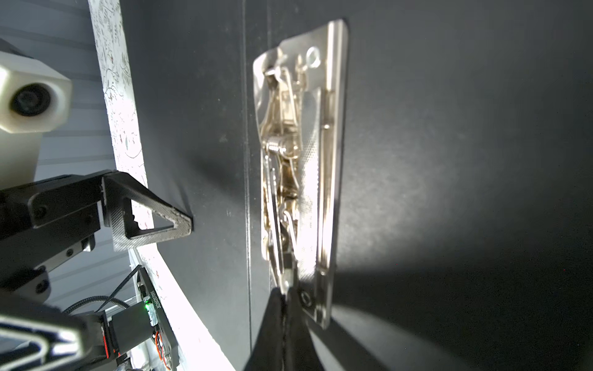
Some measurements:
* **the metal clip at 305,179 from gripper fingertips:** 2 in
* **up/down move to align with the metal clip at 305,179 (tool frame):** 2 in up
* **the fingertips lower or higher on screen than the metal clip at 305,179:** lower
